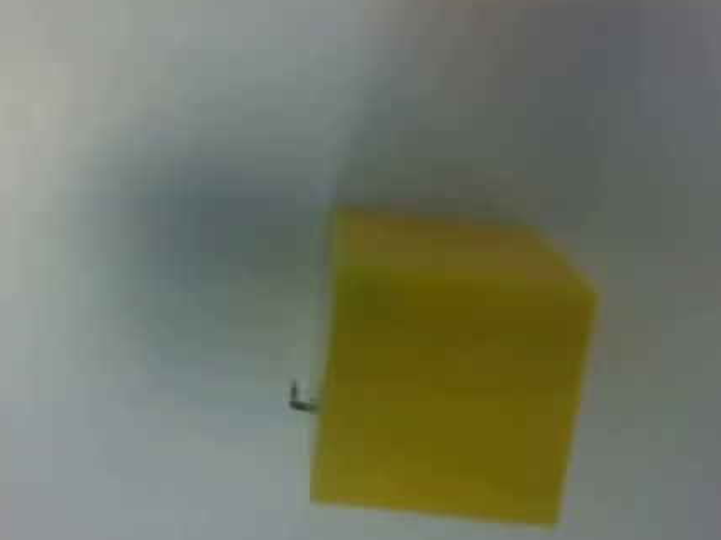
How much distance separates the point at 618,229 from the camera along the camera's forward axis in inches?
7.50

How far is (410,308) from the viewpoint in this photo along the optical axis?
5.95 inches

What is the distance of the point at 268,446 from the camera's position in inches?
7.73

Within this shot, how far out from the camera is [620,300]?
19.4 cm

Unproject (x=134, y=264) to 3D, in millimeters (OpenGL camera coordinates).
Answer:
(-42, 1, -188)

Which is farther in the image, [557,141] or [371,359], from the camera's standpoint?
[557,141]

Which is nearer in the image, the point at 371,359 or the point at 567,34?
the point at 371,359

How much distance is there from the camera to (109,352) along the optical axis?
7.52 inches

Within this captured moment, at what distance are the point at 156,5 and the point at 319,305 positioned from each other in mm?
61

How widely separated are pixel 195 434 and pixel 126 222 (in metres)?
0.043

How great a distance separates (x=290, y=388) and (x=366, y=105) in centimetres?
5.5

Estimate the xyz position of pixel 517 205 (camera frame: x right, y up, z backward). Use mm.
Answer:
(29, 12, -189)

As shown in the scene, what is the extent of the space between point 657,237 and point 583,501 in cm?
5.3

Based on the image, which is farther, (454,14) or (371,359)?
(454,14)

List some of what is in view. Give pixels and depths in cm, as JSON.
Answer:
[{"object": "yellow cube", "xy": [445, 363], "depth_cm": 15.4}]

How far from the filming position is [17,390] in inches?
7.54

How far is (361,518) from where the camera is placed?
0.200 meters

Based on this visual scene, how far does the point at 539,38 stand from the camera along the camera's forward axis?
18.2 cm
